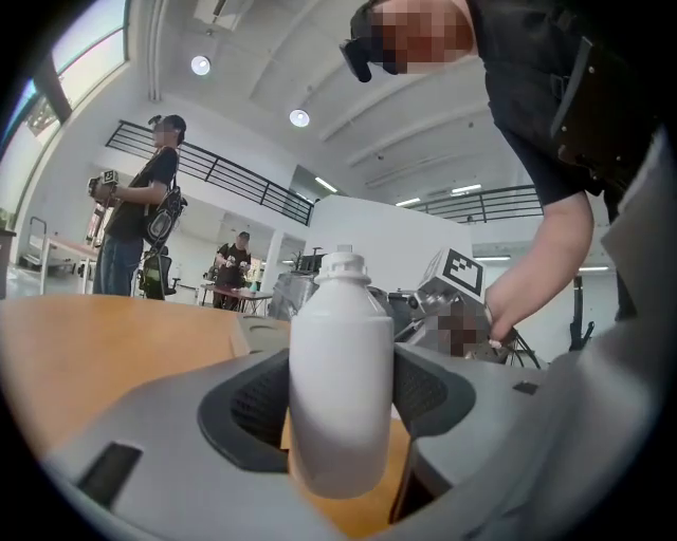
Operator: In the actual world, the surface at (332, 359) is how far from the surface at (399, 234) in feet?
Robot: They're about 11.7 ft apart.
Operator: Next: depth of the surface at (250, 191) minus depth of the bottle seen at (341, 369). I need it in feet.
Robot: Close to 15.0 ft.
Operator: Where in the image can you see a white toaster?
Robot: I'd need a view that shows the white toaster, and this one doesn't.
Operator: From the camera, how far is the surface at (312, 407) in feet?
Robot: Estimated at 0.3 ft.
